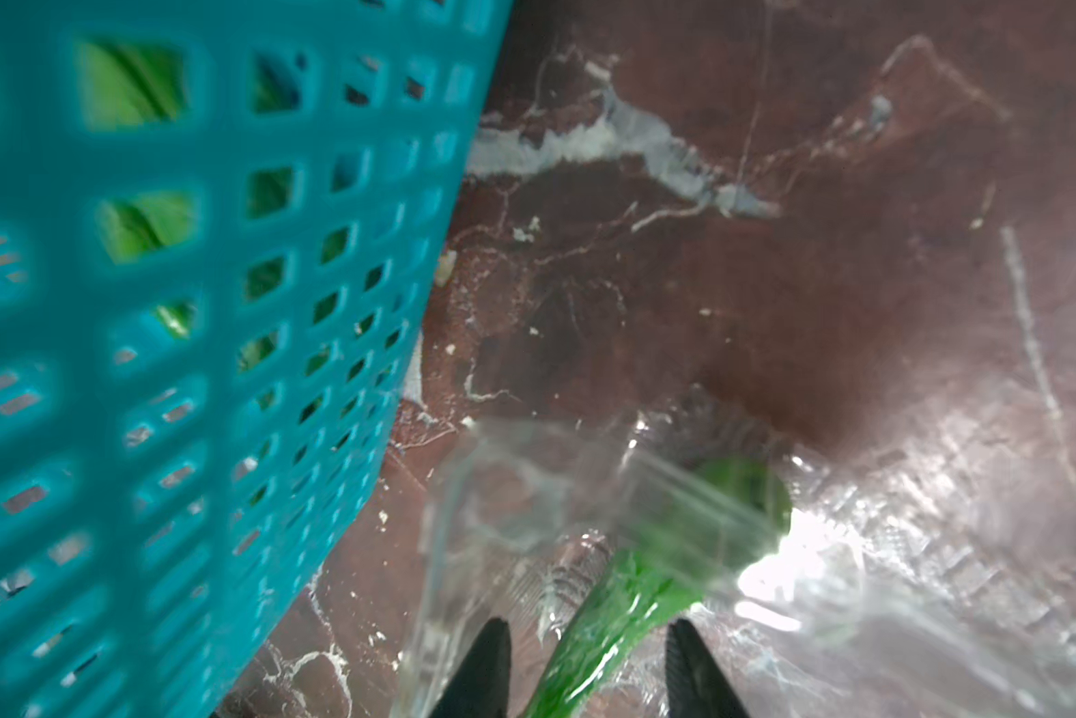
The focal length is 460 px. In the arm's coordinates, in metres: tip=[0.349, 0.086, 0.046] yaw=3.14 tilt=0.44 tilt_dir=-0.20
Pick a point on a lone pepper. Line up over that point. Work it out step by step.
Lone pepper: at (601, 652)
Spot straight below the gripper: (621, 578)
Error right in the picture ≈ -0.004 m
Error up in the picture ≈ -0.021 m
Picture right, in the arm's axes = (cos(yaw), sin(yaw)) = (cos(3.14), sin(3.14)) = (-1.000, 0.002)
Picture up, in the arm's axes = (-sin(yaw), cos(yaw)) = (-0.002, -1.000)
Move = error right · picture right + error up · picture up = -0.004 · (-1.000, 0.002) + (-0.021) · (-0.002, -1.000) = (0.004, 0.021) m
Target = tip + move = (0.349, 0.086) + (0.004, 0.021) = (0.353, 0.107) m
Length of the move = √(0.004² + 0.021²) = 0.021 m
Lined up before the move (within 0.02 m)? 0.021 ≥ 0.02, so no
